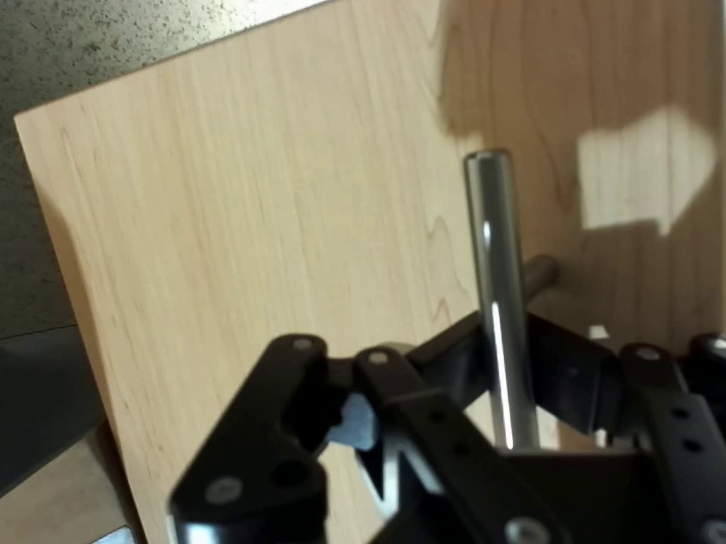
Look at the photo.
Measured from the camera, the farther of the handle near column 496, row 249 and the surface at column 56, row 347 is the surface at column 56, row 347.
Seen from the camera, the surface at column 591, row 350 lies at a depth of 12.5 cm.
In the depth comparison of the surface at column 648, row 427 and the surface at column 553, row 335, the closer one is the surface at column 648, row 427.
